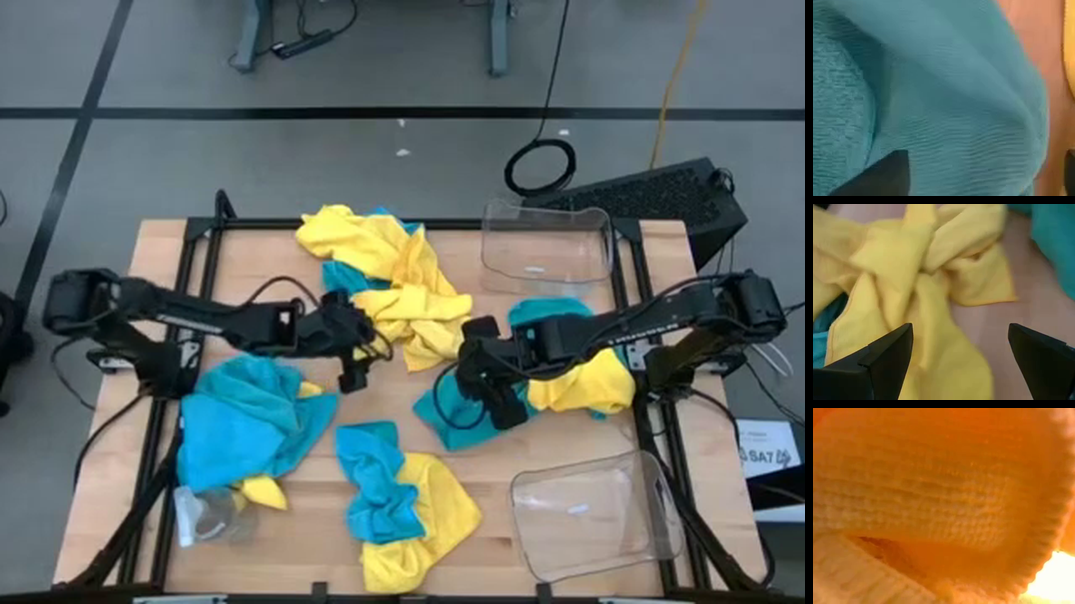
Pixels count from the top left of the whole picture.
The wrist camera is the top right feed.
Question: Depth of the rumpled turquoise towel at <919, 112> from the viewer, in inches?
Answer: 6.0 inches.

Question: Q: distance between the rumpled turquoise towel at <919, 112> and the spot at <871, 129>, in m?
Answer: 0.026 meters.

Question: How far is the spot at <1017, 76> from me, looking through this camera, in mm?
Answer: 146 millimeters.

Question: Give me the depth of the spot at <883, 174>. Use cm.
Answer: 8.6 centimeters.

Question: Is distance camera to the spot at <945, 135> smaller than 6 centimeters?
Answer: No.

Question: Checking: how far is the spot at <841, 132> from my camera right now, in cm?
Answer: 16.1 centimeters.

